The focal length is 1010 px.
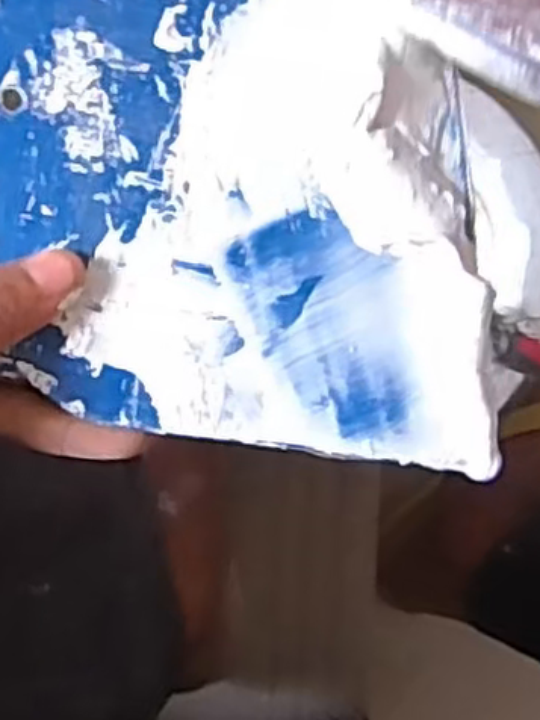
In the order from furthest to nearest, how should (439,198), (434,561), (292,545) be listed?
1. (434,561)
2. (292,545)
3. (439,198)

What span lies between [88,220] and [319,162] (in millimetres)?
69

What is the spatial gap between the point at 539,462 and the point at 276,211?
446 mm

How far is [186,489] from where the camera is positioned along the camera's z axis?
1.601ft

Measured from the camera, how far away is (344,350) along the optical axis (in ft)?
0.944

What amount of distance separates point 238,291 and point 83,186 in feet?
0.169

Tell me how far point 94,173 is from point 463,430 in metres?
0.127

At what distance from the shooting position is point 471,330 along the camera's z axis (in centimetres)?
28.8

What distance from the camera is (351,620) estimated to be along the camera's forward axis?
1.844ft

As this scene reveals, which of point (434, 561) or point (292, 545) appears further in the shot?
point (434, 561)

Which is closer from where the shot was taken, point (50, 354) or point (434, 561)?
point (50, 354)

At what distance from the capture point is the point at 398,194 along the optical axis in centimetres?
28.6

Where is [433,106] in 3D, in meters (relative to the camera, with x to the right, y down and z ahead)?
(0.049, -0.076, 0.298)

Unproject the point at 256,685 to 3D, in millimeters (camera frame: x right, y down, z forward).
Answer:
(-8, 170, 551)

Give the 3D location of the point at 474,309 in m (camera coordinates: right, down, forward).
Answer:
(0.058, -0.015, 0.288)

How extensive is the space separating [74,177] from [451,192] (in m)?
0.109

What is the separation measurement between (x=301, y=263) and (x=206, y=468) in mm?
239

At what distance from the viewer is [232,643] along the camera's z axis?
21.58 inches

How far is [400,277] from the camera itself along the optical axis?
11.53 inches

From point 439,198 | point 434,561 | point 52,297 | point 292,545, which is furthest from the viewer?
point 434,561

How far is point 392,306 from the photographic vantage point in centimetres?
29.2

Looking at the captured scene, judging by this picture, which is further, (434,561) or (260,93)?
(434,561)

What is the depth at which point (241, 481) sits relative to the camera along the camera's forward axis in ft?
1.817
